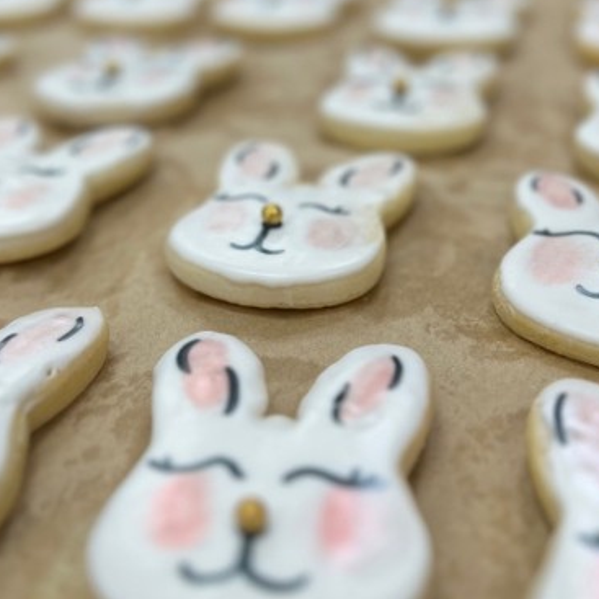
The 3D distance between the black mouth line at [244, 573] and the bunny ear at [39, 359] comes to 8 cm.
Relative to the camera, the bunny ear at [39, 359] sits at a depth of 34 cm.
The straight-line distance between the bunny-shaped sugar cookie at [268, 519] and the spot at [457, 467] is 5 cm.
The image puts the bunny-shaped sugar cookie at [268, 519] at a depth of 30 cm.
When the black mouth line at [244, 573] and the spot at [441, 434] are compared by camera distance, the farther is the spot at [441, 434].
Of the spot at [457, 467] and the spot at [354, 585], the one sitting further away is the spot at [457, 467].
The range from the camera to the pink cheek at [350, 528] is 30 cm.
